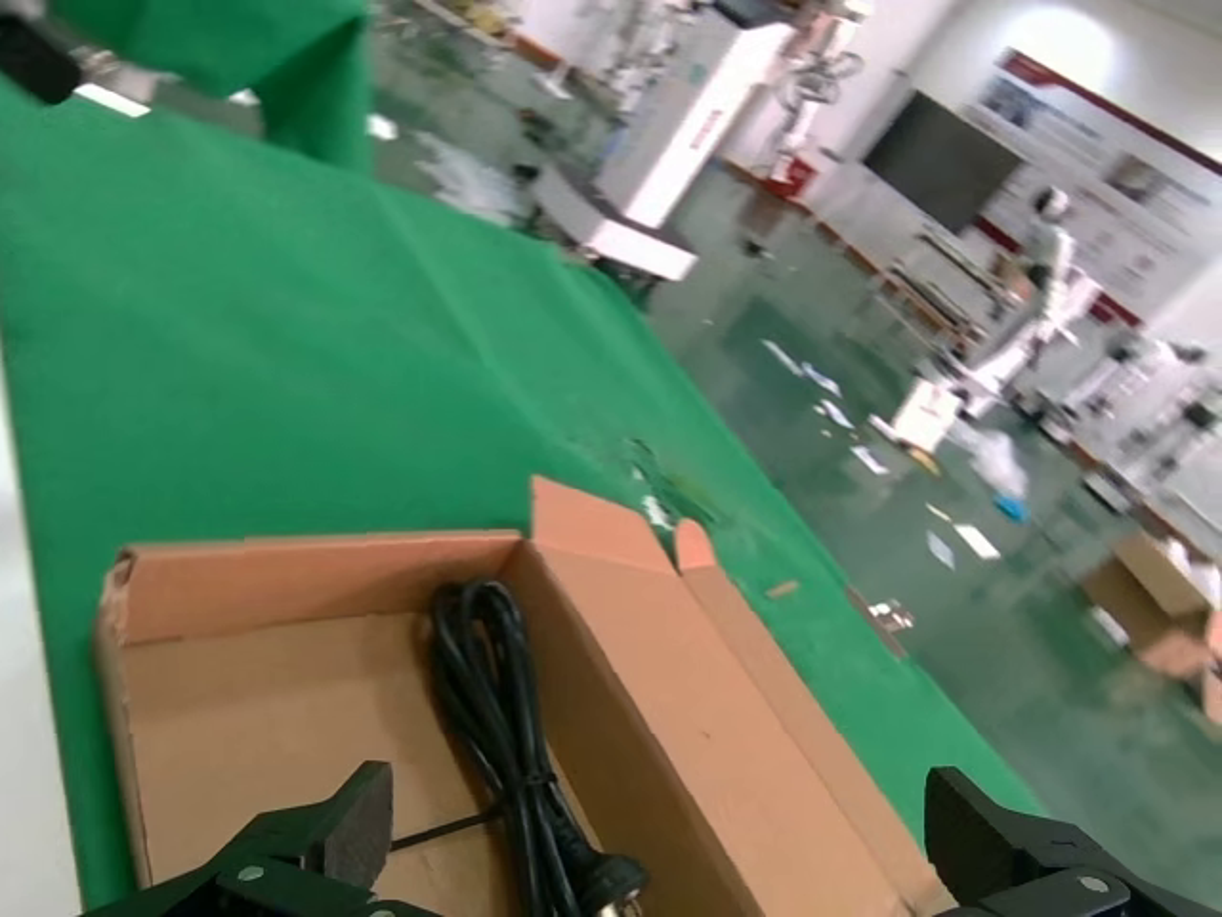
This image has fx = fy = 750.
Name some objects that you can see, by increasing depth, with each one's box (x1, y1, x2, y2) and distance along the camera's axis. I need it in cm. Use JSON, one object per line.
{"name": "open cardboard box", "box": [97, 480, 953, 917], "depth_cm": 29.2}
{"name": "coiled black power cable", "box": [393, 581, 647, 917], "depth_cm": 32.9}
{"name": "white plastic bag", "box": [414, 132, 525, 225], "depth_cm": 316.6}
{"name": "open cardboard box", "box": [1083, 531, 1211, 680], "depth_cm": 330.3}
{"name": "white paper sheet", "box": [955, 525, 1001, 560], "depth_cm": 349.1}
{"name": "blue plastic object", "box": [995, 495, 1029, 523], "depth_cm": 404.3}
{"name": "white plastic bag", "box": [947, 420, 1029, 501], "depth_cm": 454.9}
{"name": "black display screen", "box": [863, 94, 1022, 233], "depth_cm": 556.4}

